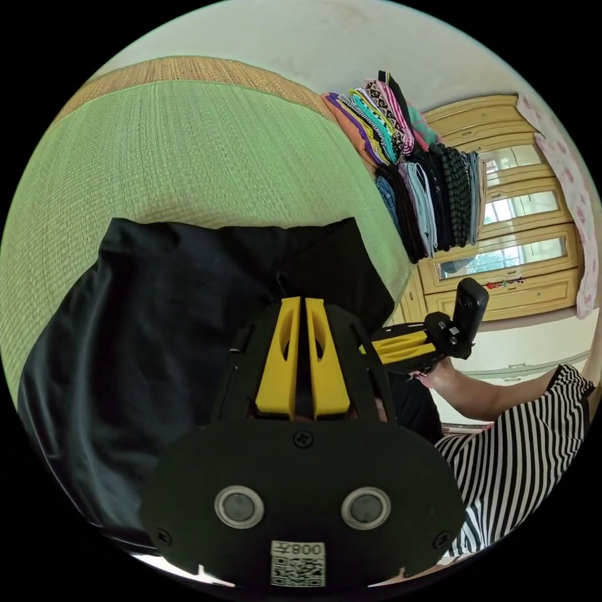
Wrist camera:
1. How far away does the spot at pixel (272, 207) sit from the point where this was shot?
Approximately 0.232 m
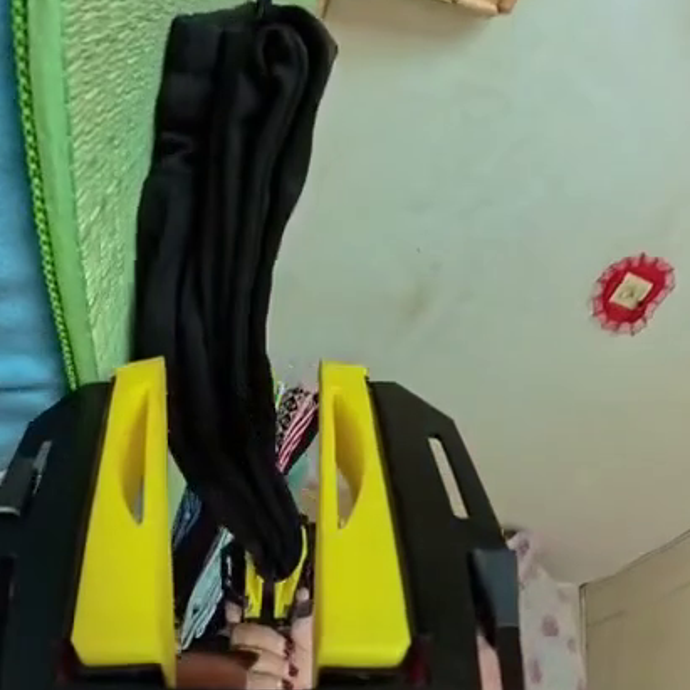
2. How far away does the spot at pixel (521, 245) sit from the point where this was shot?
Approximately 1.217 m
